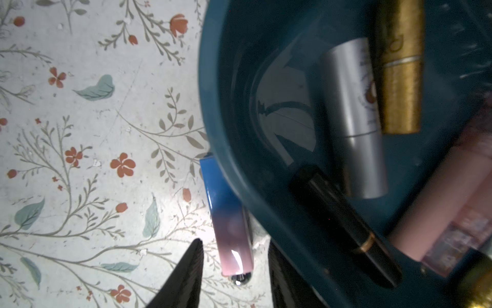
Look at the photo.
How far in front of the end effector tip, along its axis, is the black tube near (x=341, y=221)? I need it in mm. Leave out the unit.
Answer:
7
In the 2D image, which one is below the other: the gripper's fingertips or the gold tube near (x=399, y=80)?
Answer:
the gripper's fingertips
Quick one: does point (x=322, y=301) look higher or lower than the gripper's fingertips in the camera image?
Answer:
lower
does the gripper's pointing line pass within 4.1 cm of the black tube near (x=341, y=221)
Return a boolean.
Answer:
false
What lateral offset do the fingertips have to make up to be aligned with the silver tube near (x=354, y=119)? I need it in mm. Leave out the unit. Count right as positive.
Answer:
+57
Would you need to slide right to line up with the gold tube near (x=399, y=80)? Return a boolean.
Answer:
true
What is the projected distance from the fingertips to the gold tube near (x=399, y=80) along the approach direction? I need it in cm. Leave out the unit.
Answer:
3.3
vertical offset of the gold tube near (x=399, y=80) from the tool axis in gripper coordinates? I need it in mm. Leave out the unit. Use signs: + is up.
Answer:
+79
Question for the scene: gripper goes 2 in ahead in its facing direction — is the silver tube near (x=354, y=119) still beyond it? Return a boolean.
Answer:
false
